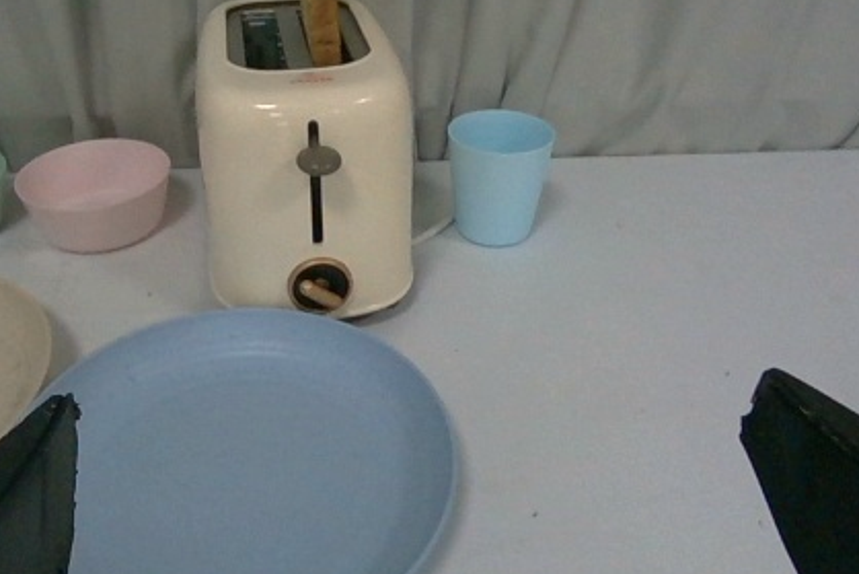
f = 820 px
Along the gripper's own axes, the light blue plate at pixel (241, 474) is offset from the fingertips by 46 millimetres left, 261 millimetres down and 226 millimetres forward.
